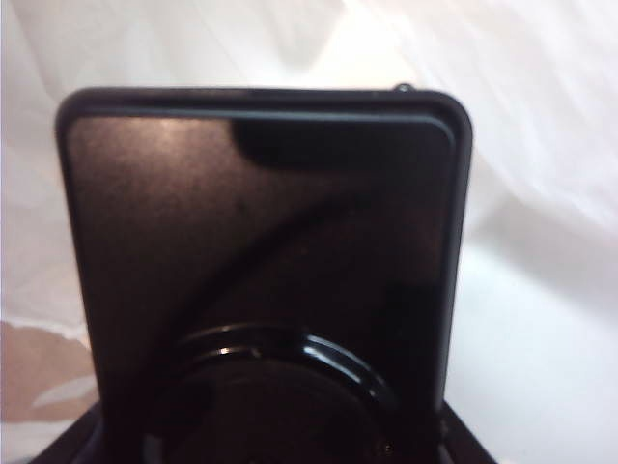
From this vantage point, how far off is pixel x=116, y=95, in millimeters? 71 mm
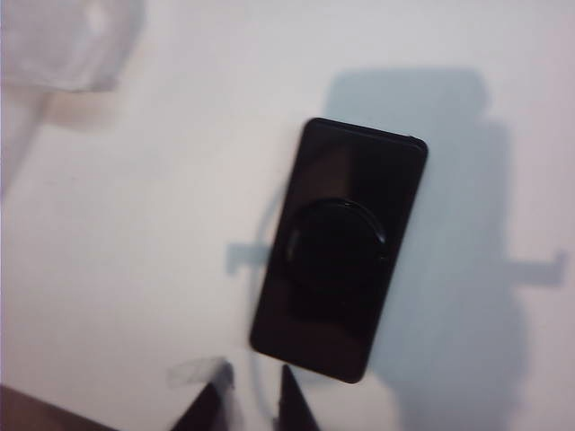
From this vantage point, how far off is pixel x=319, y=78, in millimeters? 239 mm
